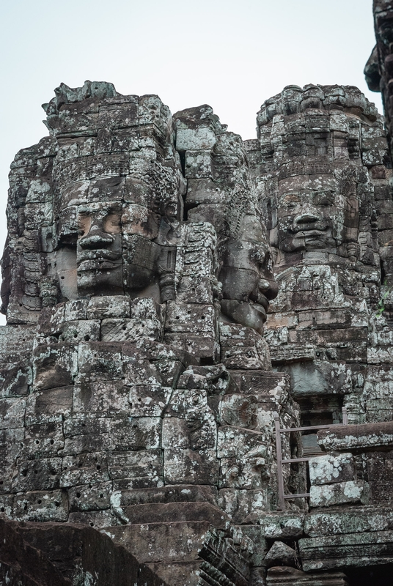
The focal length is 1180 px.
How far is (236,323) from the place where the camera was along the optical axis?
17.1 metres

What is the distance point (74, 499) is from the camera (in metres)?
14.2

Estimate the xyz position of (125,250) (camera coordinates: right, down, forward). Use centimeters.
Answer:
(-98, -58, 1612)

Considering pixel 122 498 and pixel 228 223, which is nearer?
pixel 122 498

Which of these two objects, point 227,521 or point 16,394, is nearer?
point 227,521

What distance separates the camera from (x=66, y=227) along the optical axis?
54.3 feet

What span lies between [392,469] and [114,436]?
392 centimetres

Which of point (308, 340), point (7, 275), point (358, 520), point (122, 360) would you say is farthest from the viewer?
point (308, 340)

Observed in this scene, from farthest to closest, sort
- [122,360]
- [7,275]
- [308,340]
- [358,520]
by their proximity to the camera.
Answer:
1. [308,340]
2. [7,275]
3. [122,360]
4. [358,520]

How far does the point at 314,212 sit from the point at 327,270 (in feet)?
4.77

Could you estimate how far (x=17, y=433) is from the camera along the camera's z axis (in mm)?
15188

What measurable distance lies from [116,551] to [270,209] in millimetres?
18010

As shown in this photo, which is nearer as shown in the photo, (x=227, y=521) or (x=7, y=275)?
(x=227, y=521)

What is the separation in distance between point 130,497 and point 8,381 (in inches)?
115

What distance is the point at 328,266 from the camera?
85.8 ft

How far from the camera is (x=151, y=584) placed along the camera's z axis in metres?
10.8

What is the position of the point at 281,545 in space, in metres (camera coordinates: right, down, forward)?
(0.94, 2.81, 13.09)

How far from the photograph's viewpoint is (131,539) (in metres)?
12.8

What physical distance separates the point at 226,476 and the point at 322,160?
1471cm

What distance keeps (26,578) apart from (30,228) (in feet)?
32.9

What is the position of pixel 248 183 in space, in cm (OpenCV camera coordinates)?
(82, -171, 1833)

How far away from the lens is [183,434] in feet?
47.4

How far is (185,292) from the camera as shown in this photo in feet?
53.5
